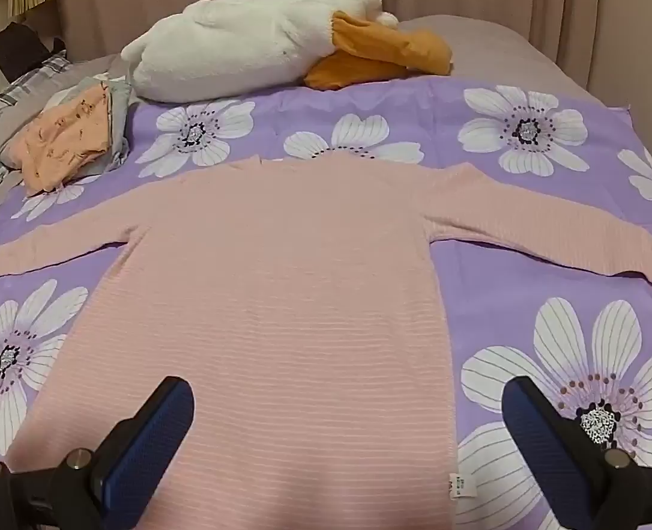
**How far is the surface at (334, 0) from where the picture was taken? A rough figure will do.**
21 inches.

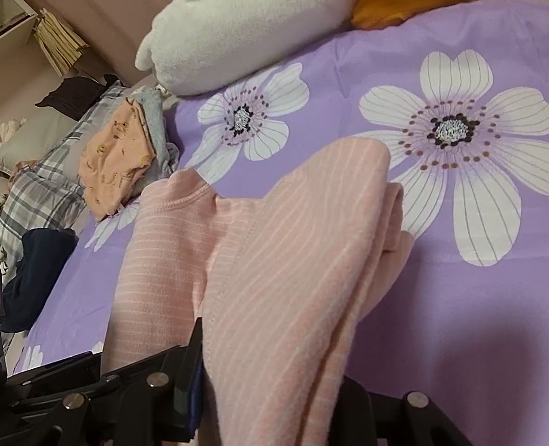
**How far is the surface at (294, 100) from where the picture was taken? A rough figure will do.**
14 inches.

